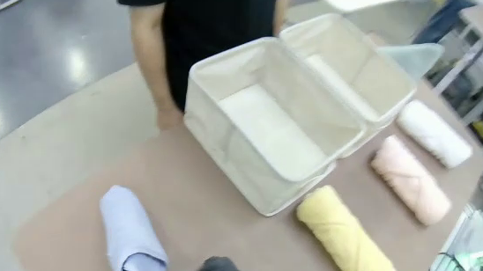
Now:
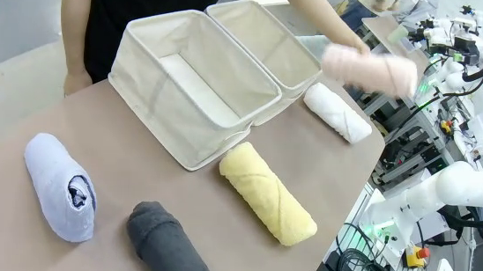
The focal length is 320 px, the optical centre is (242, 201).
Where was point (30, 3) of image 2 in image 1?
[118, 18]
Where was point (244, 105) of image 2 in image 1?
[329, 137]
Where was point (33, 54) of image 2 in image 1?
[126, 68]
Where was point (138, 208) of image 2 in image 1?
[206, 264]
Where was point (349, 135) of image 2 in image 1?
[446, 159]
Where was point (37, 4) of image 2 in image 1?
[125, 18]
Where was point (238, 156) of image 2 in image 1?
[316, 202]
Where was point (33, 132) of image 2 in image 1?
[110, 182]
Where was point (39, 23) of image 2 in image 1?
[129, 37]
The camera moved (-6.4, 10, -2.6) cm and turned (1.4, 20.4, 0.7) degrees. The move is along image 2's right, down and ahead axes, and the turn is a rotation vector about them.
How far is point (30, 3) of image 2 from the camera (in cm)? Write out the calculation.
In image 1: (118, 18)
Lens distortion: too large to triangulate
Depth by eye ≈ 152.0 cm
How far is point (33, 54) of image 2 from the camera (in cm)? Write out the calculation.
In image 1: (126, 68)
Lens distortion: too large to triangulate
Depth by eye ≈ 141.6 cm
